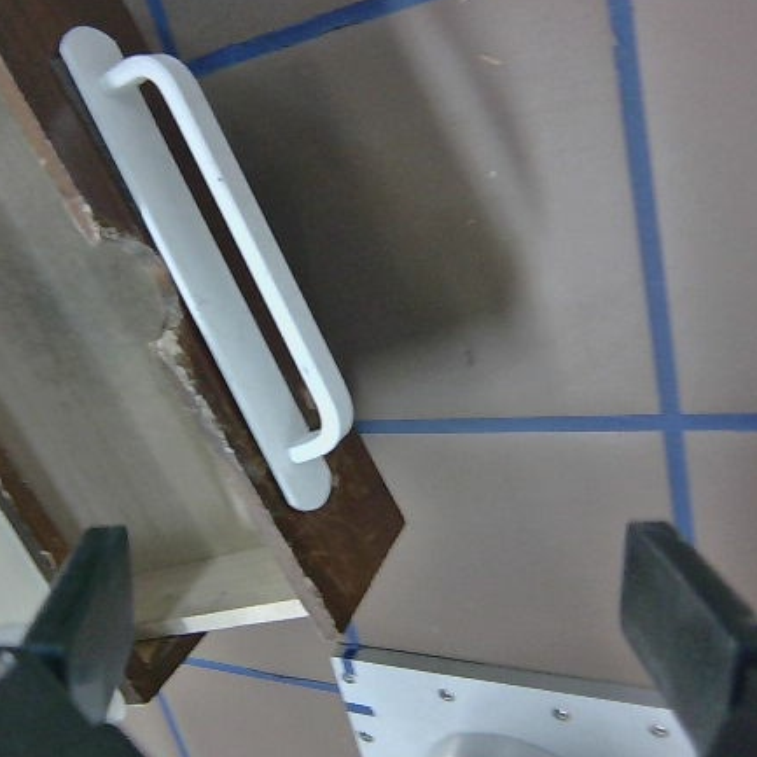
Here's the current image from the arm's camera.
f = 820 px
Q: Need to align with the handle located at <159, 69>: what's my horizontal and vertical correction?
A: 71 mm to the left / 104 mm up.
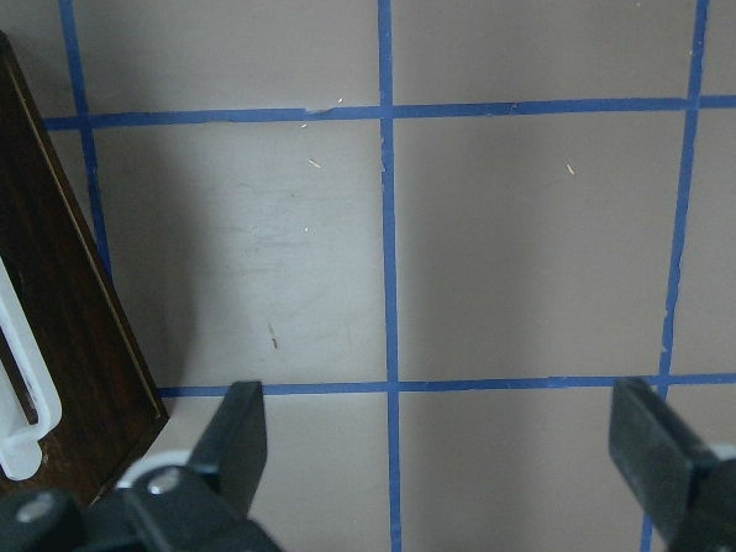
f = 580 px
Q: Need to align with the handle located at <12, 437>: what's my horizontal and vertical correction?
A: 237 mm to the left / 103 mm down.
